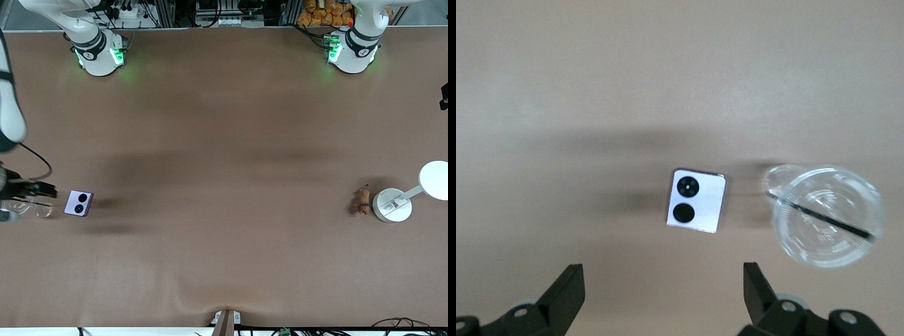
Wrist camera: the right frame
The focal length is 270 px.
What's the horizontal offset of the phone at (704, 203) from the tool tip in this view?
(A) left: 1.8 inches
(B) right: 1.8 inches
B
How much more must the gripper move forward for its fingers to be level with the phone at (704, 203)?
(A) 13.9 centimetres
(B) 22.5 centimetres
B
